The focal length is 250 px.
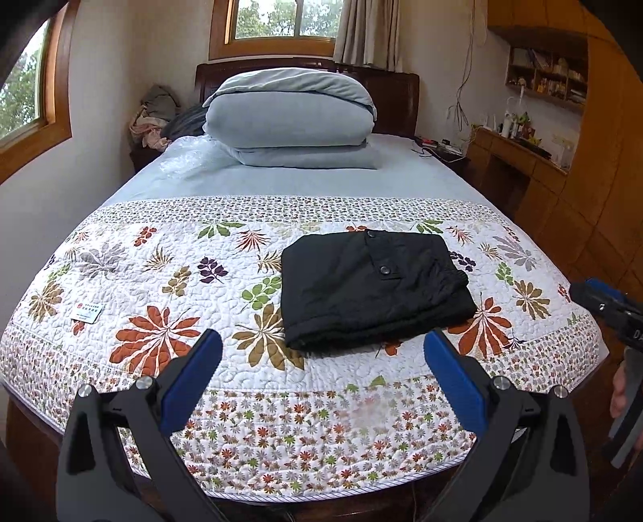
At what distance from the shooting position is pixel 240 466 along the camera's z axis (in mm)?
219

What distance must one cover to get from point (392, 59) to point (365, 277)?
2002mm

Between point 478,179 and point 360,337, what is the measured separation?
2319 millimetres

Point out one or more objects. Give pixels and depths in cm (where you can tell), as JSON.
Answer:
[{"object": "small white label", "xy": [86, 312]}, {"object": "floral quilt", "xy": [168, 289], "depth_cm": 43.2}, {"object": "folded grey duvet", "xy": [289, 116], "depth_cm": 88.6}]

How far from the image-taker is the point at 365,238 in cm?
47.2

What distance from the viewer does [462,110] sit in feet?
5.771

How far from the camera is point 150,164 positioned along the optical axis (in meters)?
1.056

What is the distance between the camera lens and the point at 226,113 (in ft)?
2.703

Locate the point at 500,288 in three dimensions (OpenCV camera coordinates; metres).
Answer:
(0.441, 0.059, 0.498)

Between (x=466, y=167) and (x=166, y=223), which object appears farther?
(x=466, y=167)

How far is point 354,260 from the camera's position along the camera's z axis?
43.7 cm

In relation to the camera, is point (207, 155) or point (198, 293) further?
point (207, 155)

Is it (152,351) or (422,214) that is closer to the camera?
(152,351)

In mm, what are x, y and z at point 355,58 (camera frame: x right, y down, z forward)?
(245, -1589, 1393)

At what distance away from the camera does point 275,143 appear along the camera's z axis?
3.117 feet

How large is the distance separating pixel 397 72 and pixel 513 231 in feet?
5.390

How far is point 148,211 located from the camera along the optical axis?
670 millimetres

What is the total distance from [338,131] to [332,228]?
0.549 meters
